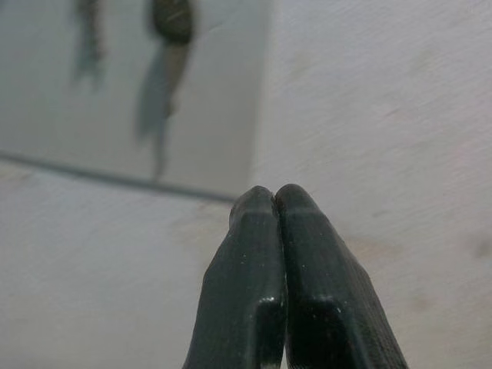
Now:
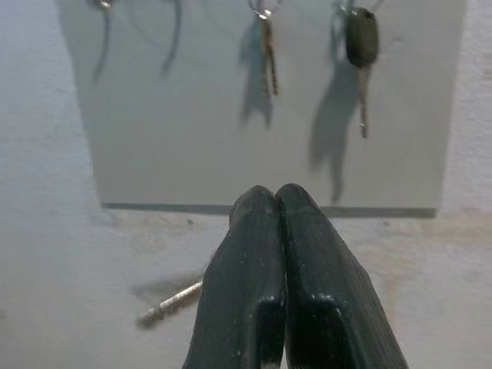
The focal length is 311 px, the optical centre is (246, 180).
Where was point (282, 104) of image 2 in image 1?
[109, 68]
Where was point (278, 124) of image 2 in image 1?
[106, 88]
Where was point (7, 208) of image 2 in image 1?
out of view
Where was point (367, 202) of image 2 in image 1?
[189, 182]
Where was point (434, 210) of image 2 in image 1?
hidden
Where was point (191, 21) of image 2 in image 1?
out of view
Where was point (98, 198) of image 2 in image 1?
out of view
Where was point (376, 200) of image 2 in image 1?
[197, 181]
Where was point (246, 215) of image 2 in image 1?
on the gripper
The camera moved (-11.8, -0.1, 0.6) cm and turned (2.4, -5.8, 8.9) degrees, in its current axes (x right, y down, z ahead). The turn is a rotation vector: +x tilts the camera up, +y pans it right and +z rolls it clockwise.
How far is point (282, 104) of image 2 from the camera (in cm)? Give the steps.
In image 1: (109, 68)
Lens distortion: small
Corrected for the turn = (109, 68) rotated by (-2.4, 5.8, -8.9) degrees = (133, 105)
Parallax in x = 133 - 282 = -149 px
Pixels from centre = 133 - 246 = -113 px
Depth = (focal length * move right - pixels from centre * move ahead) / parallax = (311 * (-11.8) - (-113) * 0.6) / (-149) = (-3669.8 - (-67.8)) / (-149) = -3602 / (-149) = 24.2 cm
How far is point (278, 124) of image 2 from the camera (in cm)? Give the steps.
In image 1: (106, 88)
Lens distortion: small
Corrected for the turn = (106, 88) rotated by (-2.4, 5.8, -8.9) degrees = (133, 125)
Parallax in x = 133 - 278 = -145 px
Pixels from centre = 133 - 246 = -113 px
Depth = (focal length * move right - pixels from centre * move ahead) / parallax = (311 * (-11.8) - (-113) * 0.6) / (-145) = (-3669.8 - (-67.8)) / (-145) = -3602 / (-145) = 24.8 cm
